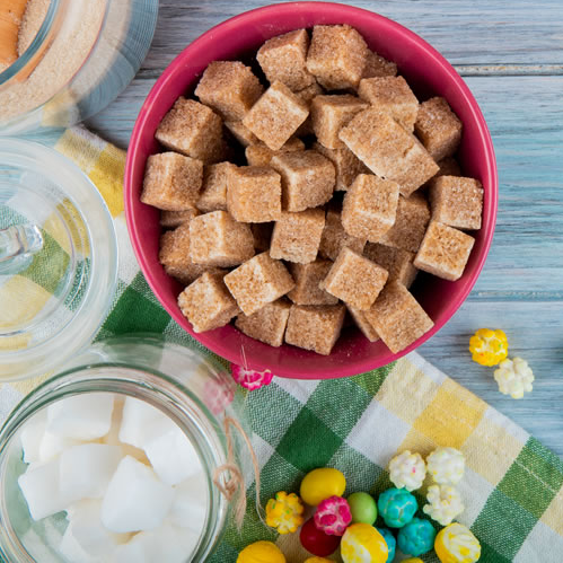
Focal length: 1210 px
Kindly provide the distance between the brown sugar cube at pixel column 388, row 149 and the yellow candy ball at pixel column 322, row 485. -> 13.6 cm.
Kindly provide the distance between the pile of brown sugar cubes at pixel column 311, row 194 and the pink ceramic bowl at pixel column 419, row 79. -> 5.7 cm.
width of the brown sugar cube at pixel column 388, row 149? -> 1.8 cm.
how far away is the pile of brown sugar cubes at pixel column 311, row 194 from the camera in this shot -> 40.6 cm.
